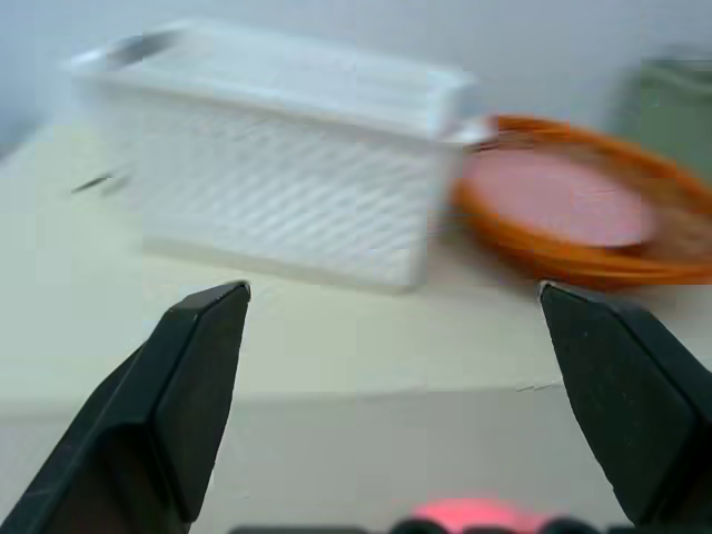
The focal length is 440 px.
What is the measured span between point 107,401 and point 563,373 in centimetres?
8.5

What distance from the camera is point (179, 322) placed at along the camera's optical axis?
2.86 inches

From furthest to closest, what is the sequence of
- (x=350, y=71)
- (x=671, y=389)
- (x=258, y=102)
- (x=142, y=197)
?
(x=350, y=71)
(x=142, y=197)
(x=258, y=102)
(x=671, y=389)

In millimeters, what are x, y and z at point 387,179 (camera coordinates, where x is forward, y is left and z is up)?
(282, -20, 58)

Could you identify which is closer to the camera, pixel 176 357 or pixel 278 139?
pixel 176 357

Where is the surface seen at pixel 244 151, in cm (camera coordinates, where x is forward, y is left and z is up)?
(28.3, 7.2, 7.6)

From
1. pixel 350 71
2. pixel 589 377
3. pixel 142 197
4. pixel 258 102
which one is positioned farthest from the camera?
pixel 350 71

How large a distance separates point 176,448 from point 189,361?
1.3cm

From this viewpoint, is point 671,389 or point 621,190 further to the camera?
point 621,190

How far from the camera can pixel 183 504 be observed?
67mm

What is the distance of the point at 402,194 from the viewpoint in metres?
0.288

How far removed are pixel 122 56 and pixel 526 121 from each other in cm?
38.6

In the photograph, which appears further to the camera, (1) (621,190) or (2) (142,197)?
(1) (621,190)

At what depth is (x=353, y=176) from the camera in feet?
0.929

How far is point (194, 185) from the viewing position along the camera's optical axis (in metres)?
0.306

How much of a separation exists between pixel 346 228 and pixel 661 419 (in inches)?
10.23

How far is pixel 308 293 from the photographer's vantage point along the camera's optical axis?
1.141 feet

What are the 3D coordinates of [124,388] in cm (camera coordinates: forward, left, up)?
(6.2, 3.3, -1.7)

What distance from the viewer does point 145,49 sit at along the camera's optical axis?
309 millimetres

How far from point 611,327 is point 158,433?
7.4 cm

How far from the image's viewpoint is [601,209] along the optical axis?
448 mm

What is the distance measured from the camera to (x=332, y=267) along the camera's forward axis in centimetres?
33.7

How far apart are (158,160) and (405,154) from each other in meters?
0.166
